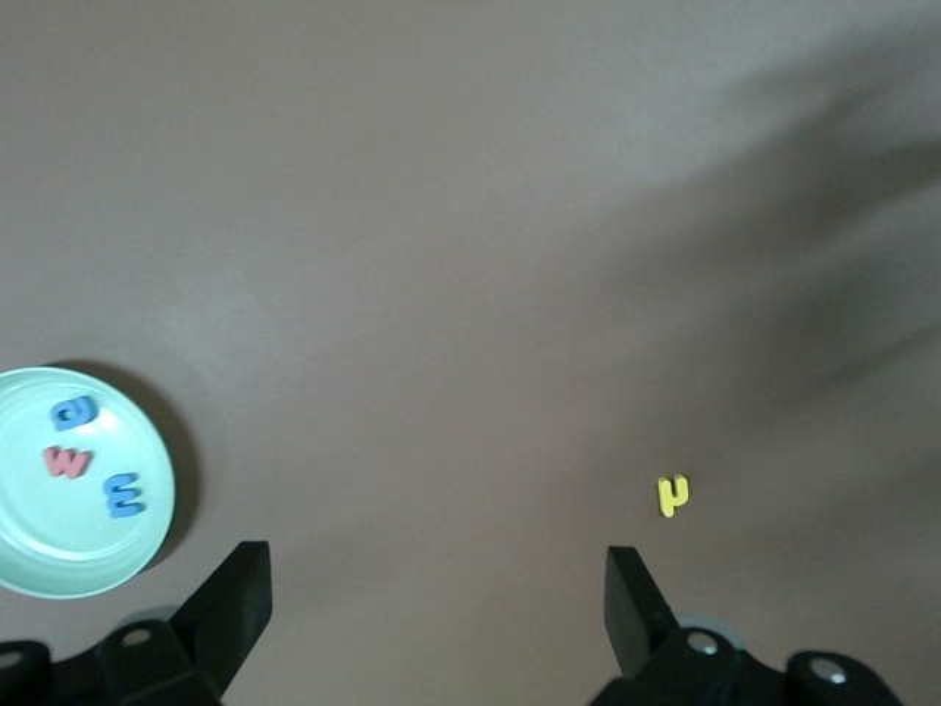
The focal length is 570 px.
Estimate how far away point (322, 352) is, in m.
0.48
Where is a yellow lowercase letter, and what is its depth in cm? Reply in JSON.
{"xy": [672, 493], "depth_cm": 50.0}
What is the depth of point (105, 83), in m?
0.45
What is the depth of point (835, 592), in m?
0.52
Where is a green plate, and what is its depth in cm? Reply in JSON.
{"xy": [46, 553], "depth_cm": 49.3}
